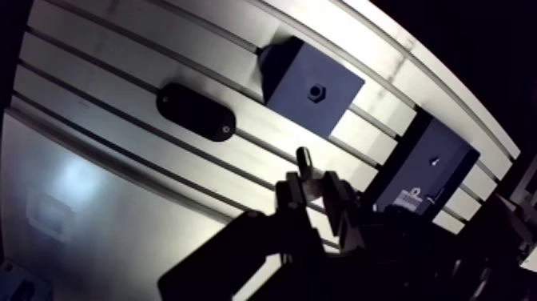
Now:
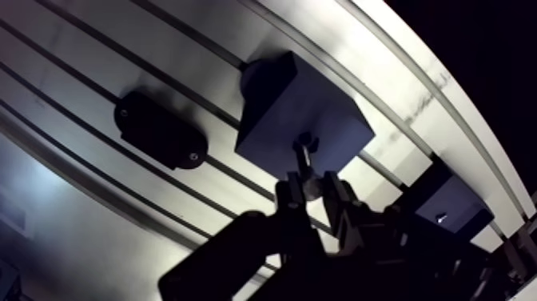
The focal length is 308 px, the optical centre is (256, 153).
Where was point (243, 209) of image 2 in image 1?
[270, 175]
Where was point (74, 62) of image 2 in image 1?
[118, 62]
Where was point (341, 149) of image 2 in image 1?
[342, 95]
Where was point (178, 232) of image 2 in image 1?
[212, 207]
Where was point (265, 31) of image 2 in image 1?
[273, 23]
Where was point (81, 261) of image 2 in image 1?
[120, 255]
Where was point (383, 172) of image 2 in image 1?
[378, 126]
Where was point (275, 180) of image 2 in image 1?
[292, 143]
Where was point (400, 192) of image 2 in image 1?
[396, 142]
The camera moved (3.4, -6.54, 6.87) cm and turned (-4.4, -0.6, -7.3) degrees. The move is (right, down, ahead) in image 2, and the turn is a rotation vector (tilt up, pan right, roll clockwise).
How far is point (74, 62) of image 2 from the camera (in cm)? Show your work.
Same point in image 1: (118, 62)
Lens distortion: too large to triangulate
Depth by eye ≈ 26.0 cm
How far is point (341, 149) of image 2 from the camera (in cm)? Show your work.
Same point in image 1: (342, 95)
Lens distortion: small
Corrected for the turn = (342, 95) rotated by (4.4, 0.6, 7.3) degrees = (355, 82)
Disparity in y = 82 - 149 = -67 px
Pixels from centre = 82 - 153 = -71 px
Depth = (focal length × move down - pixels from centre × move ahead) / disparity = (308 × (-6.54) - (-71) × 6.87) / (-67) = (-2014.32 - (-487.77)) / (-67) = -1526.55 / (-67) = 22.8 cm
